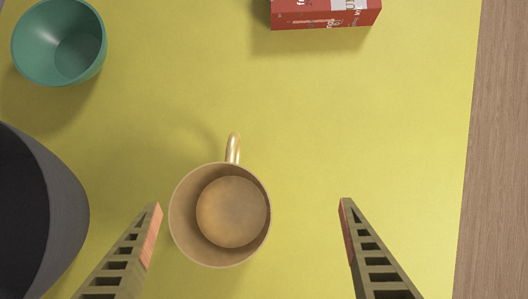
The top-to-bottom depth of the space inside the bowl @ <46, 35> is 4.0 cm.
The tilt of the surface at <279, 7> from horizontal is 0°.
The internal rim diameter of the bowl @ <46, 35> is 10.4 cm.
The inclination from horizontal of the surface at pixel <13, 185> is 0°.
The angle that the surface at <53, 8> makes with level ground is 68°.
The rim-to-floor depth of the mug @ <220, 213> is 7.7 cm.
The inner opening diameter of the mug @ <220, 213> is 9.4 cm.
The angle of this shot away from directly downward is 9°.
